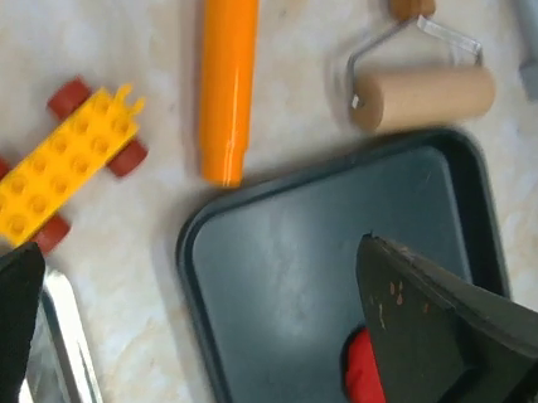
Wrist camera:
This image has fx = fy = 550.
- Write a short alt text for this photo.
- Toys and a dark tray on a table
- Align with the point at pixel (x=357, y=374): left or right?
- right
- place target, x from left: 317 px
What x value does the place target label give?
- 317 px
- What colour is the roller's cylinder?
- The roller's cylinder is light tan.
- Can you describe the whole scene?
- A dark tray with a red object in it sits on a pale, mottled surface. Around it are a yellow toy brick piece with red wheels, an orange cylinder and a small roller with a metal frame. Dark gripper fingers reach in from the lower edges of the view.
